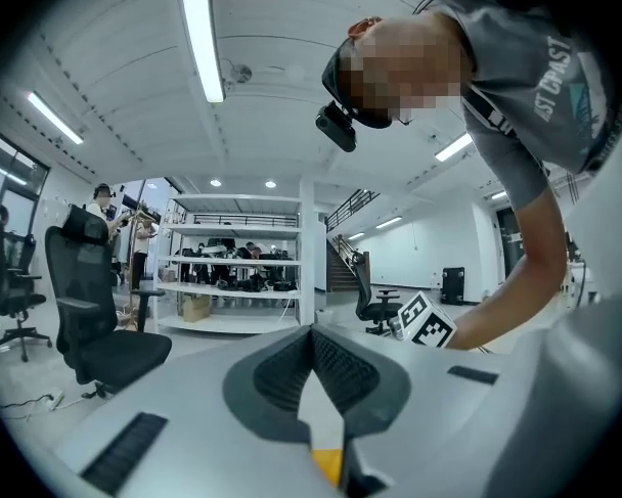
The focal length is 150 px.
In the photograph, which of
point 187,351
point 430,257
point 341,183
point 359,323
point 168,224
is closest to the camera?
point 187,351

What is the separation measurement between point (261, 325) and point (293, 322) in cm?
51.8

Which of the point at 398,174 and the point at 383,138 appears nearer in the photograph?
the point at 383,138

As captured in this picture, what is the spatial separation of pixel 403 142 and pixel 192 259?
390.8 cm

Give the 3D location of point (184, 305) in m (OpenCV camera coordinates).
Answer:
(-1.772, 0.788, 1.732)

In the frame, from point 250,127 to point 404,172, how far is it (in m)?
3.399

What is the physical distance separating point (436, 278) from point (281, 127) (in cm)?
565.9

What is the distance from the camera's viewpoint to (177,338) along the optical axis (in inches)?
58.86

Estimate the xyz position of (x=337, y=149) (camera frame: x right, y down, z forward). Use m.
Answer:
(0.483, -1.842, 2.553)

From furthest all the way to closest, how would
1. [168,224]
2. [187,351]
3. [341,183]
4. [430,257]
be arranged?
[430,257] > [341,183] > [168,224] > [187,351]

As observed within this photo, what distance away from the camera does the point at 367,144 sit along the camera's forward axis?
2.422m

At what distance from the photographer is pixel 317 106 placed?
5.662 feet

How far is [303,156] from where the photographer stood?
2.843 metres

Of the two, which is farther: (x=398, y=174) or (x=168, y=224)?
(x=398, y=174)

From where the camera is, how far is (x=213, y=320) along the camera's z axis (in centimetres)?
203.1

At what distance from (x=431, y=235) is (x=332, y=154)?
13.372 ft

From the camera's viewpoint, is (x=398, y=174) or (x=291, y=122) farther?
(x=398, y=174)

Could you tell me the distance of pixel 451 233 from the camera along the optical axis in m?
3.619

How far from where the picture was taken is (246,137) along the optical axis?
222.0 centimetres

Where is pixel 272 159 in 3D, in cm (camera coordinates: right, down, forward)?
(-78.7, -185.9, 286.8)

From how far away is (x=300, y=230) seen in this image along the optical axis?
2.391m

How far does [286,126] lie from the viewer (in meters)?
2.071

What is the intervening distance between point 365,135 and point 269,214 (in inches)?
87.19
